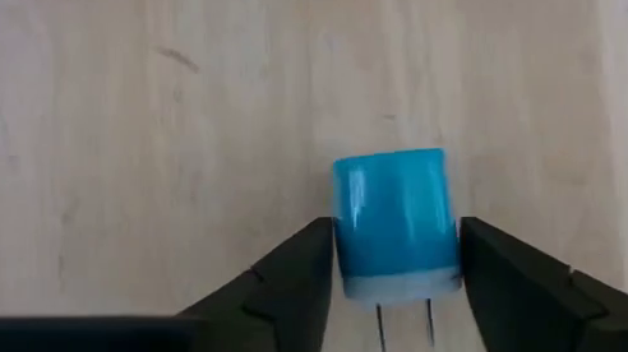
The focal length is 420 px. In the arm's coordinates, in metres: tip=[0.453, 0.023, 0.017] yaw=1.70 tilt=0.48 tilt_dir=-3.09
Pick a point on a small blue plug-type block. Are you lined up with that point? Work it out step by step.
Small blue plug-type block: pixel (389, 223)
Spot straight below the gripper: (397, 232)
Offset right in the picture: about -0.004 m
Offset up in the picture: about 0.002 m
Picture right, in the arm's axes = (cos(yaw), sin(yaw)) = (cos(1.70), sin(1.70)) = (-0.129, 0.992)
Picture up, in the arm's axes = (-sin(yaw), cos(yaw)) = (-0.992, -0.129)
Move = offset right * picture right + offset up * picture up = -0.004 * (-0.129, 0.992) + 0.002 * (-0.992, -0.129) = (-0.001, -0.004) m
Target = tip + move = (0.453, 0.023) + (-0.001, -0.004) = (0.452, 0.019) m
Distance to move = sqrt((-0.001)^2 + (-0.004)^2) = 0.004 m
Lined up (within 0.02 m)? 0.004 < 0.02, so yes
